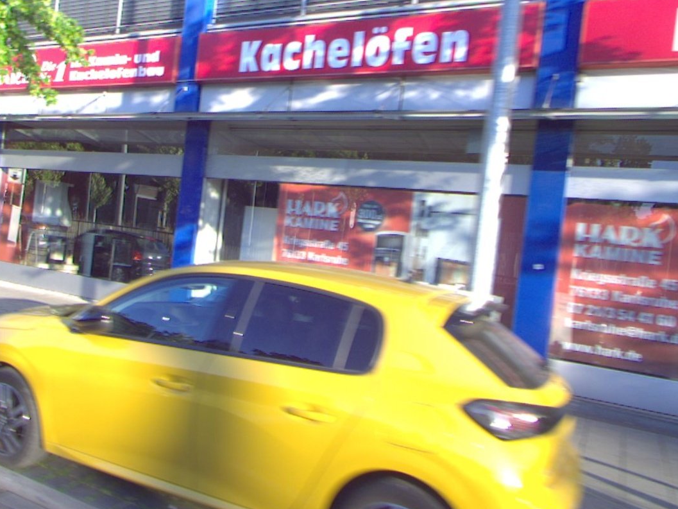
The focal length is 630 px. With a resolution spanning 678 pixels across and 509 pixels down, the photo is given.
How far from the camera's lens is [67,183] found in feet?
42.5

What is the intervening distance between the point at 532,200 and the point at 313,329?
5.03 m

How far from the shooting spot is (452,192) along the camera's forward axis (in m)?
8.32

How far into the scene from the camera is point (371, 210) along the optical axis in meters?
8.77

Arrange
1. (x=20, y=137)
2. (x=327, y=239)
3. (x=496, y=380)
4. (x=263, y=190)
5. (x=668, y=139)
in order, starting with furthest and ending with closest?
1. (x=20, y=137)
2. (x=263, y=190)
3. (x=327, y=239)
4. (x=668, y=139)
5. (x=496, y=380)

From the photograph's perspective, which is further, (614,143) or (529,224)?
(614,143)

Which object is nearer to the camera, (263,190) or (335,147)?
(335,147)

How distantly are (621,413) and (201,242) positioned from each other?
19.7ft

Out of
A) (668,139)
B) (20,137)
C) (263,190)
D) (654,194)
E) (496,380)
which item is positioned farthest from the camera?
(20,137)

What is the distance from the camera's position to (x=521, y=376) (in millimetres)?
3046

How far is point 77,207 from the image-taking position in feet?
45.4

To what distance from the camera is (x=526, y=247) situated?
25.6 feet

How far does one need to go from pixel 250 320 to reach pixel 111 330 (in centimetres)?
86

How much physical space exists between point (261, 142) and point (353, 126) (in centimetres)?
214

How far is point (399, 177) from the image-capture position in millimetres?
8552

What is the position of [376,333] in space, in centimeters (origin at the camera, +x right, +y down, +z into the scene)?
(18, 38, 321)

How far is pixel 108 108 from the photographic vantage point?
1017 cm

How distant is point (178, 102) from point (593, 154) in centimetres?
590

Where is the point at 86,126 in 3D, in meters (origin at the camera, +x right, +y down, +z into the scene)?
(-4.84, -2.39, 11.62)

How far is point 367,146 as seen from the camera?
10193 mm

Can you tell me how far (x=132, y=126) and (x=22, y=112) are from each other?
2.08m

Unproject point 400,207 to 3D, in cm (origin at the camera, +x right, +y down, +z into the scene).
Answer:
(78, -60, 860)
